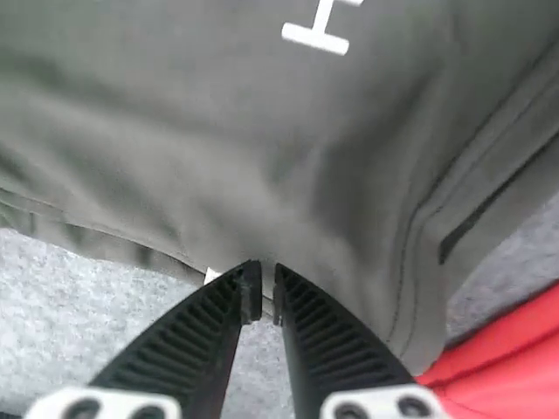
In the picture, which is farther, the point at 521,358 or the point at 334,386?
the point at 521,358

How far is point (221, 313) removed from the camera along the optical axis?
4.06 inches

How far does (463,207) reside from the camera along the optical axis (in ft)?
0.431

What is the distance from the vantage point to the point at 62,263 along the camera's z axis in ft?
0.591

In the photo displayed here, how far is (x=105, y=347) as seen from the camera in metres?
0.214

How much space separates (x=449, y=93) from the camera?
119 mm

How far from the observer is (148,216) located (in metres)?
0.158

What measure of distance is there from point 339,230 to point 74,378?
0.636ft

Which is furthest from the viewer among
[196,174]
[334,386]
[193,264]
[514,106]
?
[193,264]

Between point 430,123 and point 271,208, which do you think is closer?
point 430,123

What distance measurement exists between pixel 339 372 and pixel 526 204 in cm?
8.9

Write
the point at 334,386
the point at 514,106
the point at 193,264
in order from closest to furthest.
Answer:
the point at 334,386, the point at 514,106, the point at 193,264

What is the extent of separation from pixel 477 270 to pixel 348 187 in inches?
2.54

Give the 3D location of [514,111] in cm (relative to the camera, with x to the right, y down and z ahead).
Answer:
(6.8, -3.0, 12.0)

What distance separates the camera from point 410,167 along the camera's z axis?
0.435 ft

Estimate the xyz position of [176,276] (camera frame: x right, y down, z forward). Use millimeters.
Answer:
(-50, 30, 177)

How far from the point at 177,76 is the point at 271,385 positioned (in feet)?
0.550

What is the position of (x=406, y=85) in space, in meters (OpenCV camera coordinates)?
(0.036, -0.038, 0.120)

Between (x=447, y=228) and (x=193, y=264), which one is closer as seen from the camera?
(x=447, y=228)

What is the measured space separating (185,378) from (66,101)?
0.345ft

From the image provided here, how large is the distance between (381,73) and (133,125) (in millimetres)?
85

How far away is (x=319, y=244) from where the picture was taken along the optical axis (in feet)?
0.503

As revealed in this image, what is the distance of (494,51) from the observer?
112 millimetres
